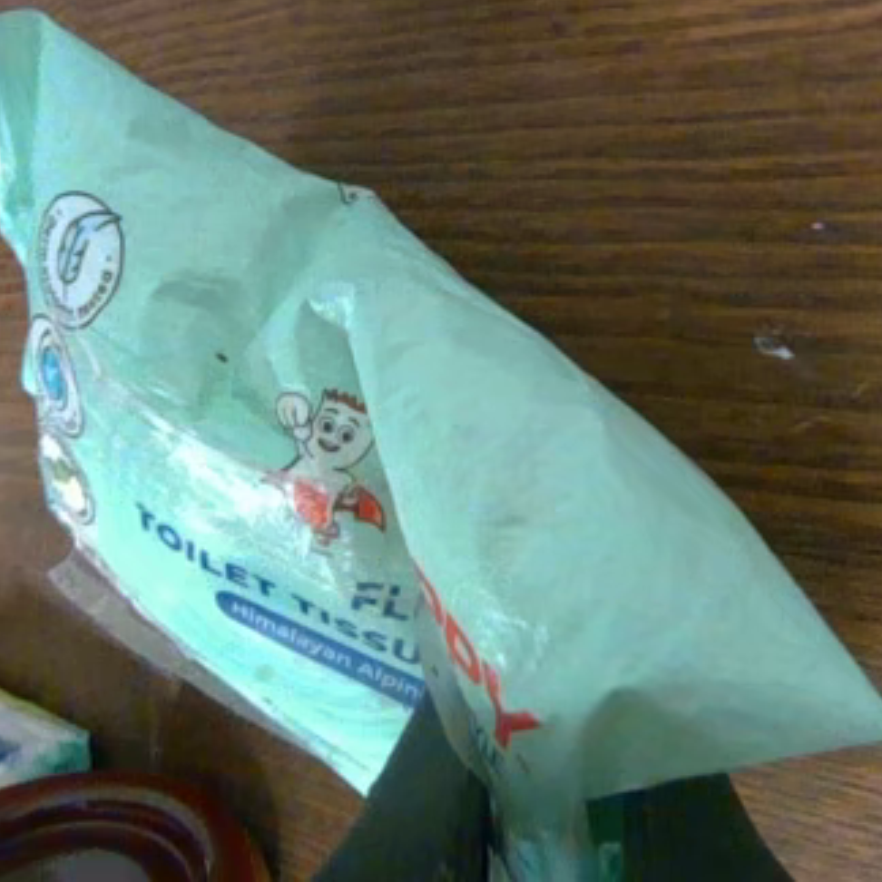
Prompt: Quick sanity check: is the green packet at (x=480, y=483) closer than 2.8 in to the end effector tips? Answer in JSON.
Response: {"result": true}

